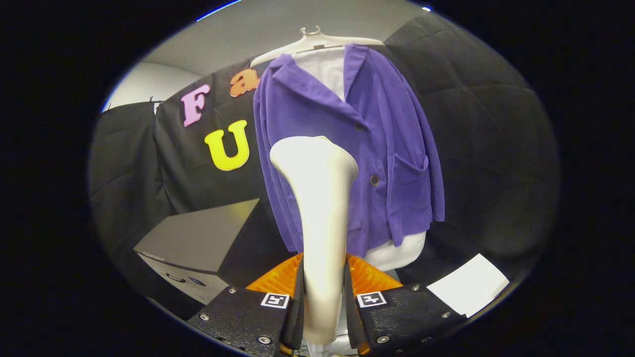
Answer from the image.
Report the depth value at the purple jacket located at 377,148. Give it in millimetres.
311 millimetres

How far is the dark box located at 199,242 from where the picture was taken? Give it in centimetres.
29.8 centimetres

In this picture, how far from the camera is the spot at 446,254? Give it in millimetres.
672 millimetres

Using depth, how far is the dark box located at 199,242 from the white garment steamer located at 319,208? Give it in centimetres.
38.5 centimetres

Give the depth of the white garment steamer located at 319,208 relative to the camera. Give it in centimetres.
11.9 centimetres

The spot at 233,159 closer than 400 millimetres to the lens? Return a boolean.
False

